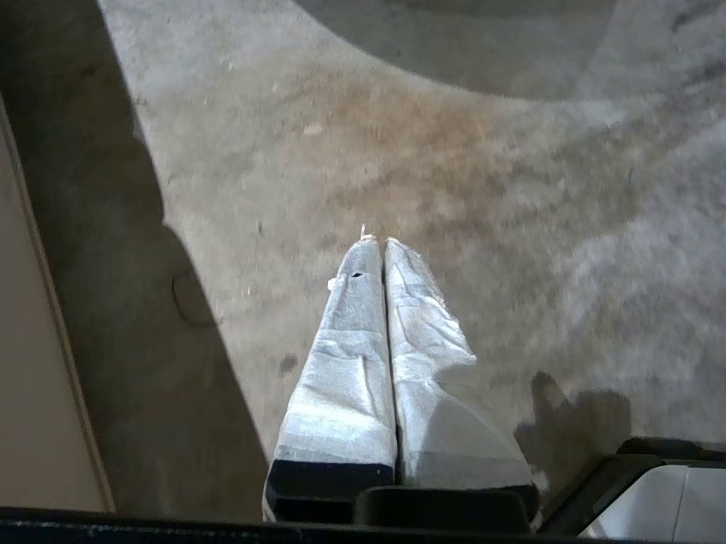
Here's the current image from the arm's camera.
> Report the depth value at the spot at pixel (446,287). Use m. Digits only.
0.664
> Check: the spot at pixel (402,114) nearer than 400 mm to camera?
no
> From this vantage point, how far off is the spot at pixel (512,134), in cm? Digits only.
72.8
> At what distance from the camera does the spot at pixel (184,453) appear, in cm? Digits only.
61.0
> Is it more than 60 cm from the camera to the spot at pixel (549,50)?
yes
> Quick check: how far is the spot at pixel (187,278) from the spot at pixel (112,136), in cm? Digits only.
26.4
